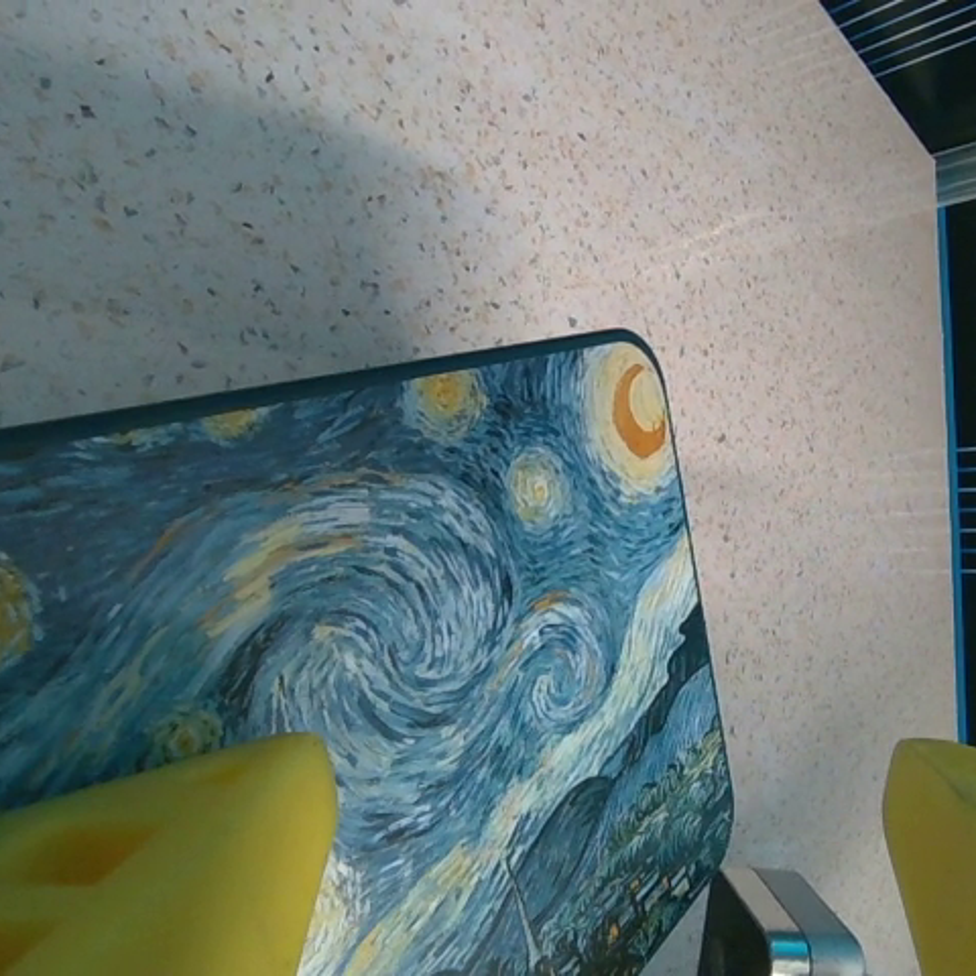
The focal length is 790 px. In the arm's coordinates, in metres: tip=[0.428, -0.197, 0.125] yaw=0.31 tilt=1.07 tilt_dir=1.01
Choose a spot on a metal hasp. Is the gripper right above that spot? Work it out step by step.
Metal hasp: at (769, 926)
Going straight down, the gripper lands at: (399, 741)
Gap right in the image ≈ 0.094 m
Gap up in the image ≈ -0.052 m
Image right, in the arm's axes = (cos(yaw), sin(yaw)) = (cos(0.31), sin(0.31)) = (0.952, 0.305)
Image up, in the arm's axes = (-sin(yaw), cos(yaw)) = (-0.305, 0.952)
Move = gap right * image right + gap up * image up = 0.094 * (0.952, 0.305) + (-0.052) * (-0.305, 0.952) = (0.105, -0.021) m
Target = tip + move = (0.428, -0.197) + (0.105, -0.021) = (0.533, -0.218) m
Length of the move = sqrt(0.105^2 + (-0.021)^2) = 0.107 m
Lined up (within 0.02 m)? 0.107 >= 0.02, so no
